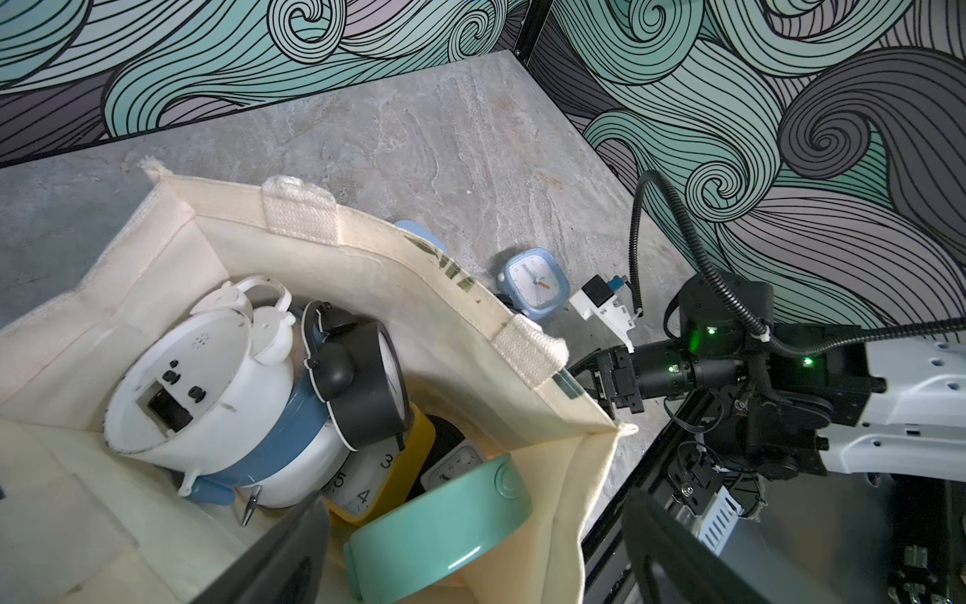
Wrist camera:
If I wanted my jaws lined up with the bag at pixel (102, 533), how far would I slide sideways?
[A] 6.0 inches right
[B] 6.0 inches left
[B]
Which way should the end effector shift to line up with the yellow clock, left or right?
[A] right
[B] left
[B]
Work out how far the bag is from the camera's viewpoint.
[A] 2.5 inches
[B] 5.3 inches
[C] 0.5 inches
[D] 1.2 inches
[B]
